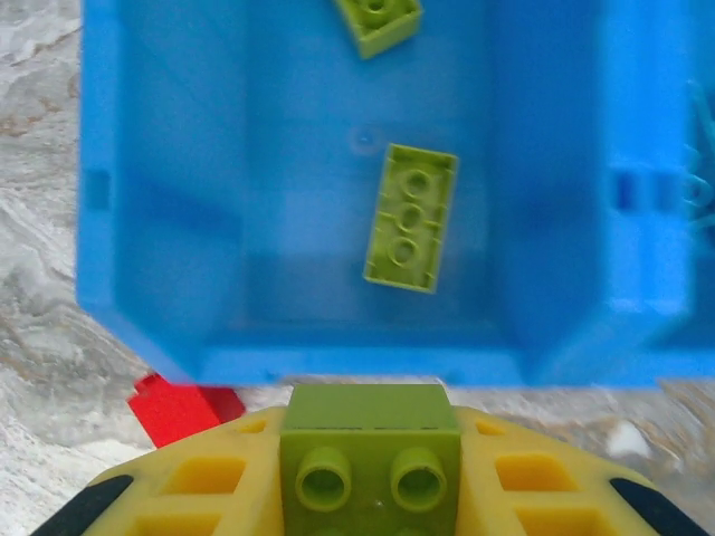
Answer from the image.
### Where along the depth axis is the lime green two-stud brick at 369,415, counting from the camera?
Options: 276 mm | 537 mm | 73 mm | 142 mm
73 mm

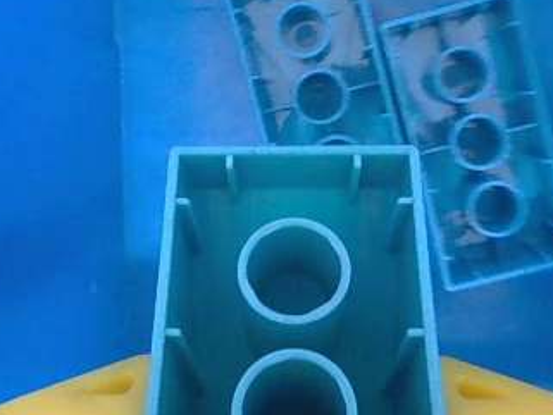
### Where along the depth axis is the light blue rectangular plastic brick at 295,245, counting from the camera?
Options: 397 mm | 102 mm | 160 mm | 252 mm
102 mm

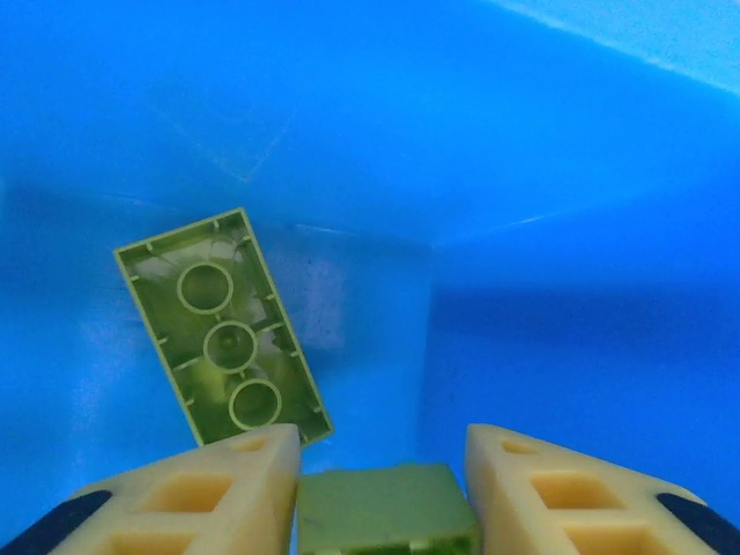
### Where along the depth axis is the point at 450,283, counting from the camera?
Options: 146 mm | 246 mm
146 mm

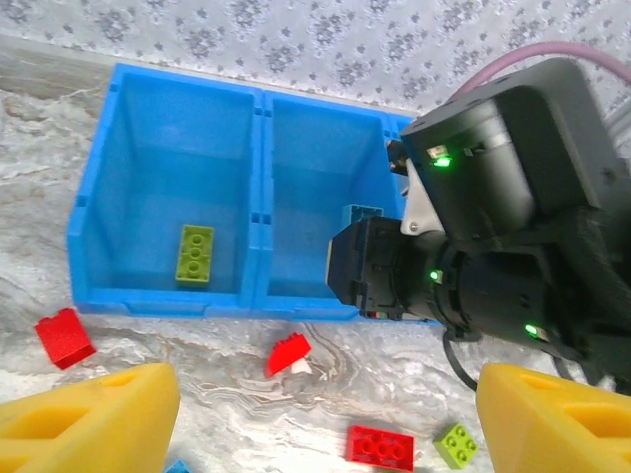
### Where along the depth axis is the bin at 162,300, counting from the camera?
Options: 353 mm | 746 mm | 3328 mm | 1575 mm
353 mm

